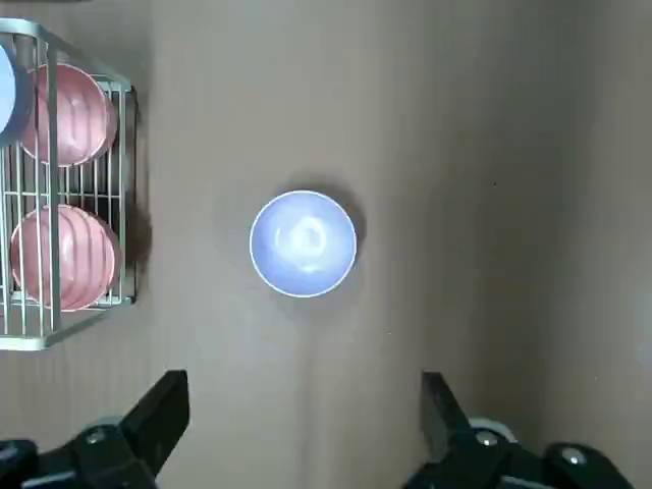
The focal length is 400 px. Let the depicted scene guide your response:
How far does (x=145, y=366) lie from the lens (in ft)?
1.898

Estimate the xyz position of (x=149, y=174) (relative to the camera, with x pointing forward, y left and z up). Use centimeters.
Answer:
(55.1, 25.0, 10.6)

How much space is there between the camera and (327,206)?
0.518 m

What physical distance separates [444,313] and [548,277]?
0.153 metres

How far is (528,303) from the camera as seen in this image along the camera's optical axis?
554 mm

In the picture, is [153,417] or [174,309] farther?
[174,309]

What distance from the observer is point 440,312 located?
1.831 feet

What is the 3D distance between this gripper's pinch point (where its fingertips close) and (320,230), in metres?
0.391

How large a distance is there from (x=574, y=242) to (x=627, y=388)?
0.227 meters

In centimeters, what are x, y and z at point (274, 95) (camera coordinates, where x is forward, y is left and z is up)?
(53.6, 7.2, 21.1)

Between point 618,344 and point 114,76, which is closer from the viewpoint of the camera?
point 114,76

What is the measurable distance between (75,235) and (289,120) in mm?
320

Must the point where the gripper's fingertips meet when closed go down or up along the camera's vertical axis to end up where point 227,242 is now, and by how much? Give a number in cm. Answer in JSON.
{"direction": "up", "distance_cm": 6.1}

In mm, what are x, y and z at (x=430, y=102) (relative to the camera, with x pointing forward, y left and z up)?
(531, -138, 200)

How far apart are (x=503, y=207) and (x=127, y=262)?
1.756ft

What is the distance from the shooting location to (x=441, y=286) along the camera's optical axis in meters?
0.555

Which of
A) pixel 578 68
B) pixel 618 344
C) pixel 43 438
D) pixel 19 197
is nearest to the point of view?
pixel 19 197

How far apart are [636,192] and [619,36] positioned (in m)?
0.207

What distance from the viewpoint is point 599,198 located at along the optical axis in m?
0.537

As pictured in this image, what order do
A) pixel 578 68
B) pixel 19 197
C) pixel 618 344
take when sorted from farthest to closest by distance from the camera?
pixel 618 344
pixel 578 68
pixel 19 197

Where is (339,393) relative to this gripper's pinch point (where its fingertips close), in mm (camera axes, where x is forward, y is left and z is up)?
(418, -26, -158)

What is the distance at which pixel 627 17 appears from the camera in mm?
516

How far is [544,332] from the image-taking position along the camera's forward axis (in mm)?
557

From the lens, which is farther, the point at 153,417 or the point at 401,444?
the point at 401,444

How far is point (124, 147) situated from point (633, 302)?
0.732 m

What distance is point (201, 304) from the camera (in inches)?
22.31

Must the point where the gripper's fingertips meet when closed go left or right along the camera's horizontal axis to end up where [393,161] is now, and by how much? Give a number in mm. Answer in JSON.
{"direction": "right", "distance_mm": 98}
